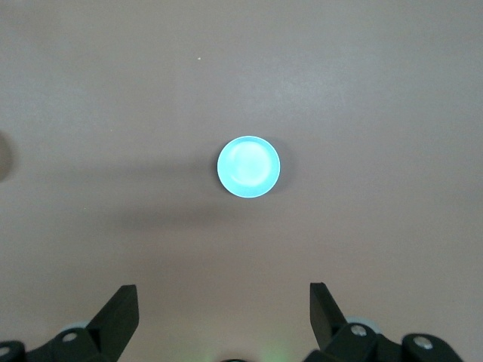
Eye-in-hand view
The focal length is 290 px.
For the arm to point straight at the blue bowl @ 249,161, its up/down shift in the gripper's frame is 5 cm up.
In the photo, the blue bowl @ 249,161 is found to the right of the gripper.
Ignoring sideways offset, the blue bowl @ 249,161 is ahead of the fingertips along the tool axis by 44 cm.
